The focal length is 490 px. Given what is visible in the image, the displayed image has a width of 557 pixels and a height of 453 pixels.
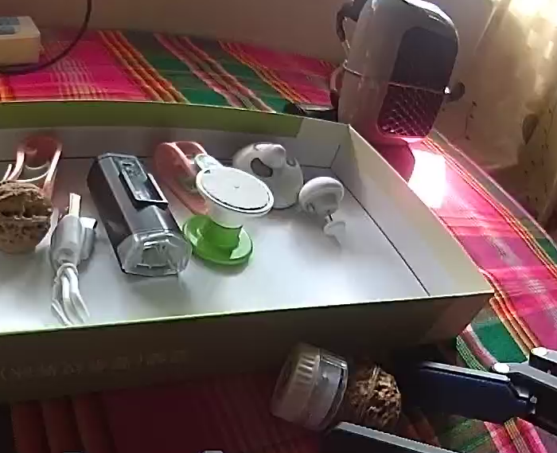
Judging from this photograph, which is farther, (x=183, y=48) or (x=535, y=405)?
(x=183, y=48)

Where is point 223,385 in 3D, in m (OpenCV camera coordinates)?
(-0.018, 0.056, 0.166)

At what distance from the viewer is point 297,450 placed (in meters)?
0.156

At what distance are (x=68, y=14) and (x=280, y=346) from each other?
17.35 inches

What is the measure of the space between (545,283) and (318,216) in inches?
8.52

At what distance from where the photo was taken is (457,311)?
22.1cm

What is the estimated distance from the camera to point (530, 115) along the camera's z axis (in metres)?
0.718

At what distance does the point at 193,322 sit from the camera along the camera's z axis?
13.8cm

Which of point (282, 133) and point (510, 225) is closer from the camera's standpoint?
point (282, 133)

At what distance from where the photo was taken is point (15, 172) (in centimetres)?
19.1

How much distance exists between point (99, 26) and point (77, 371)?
0.452 m

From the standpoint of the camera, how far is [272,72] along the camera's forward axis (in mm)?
506

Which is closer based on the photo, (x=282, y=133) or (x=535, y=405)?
(x=535, y=405)

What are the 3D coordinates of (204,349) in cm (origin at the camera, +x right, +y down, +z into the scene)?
(-2.3, 3.9, 15.0)

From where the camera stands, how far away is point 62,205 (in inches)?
8.26

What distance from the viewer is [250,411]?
0.530 ft

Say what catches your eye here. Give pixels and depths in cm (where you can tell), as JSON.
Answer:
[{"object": "green-rimmed cardboard box", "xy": [61, 363], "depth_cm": 12.4}, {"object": "small clear jar", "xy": [312, 387]}]

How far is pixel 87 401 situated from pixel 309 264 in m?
0.131
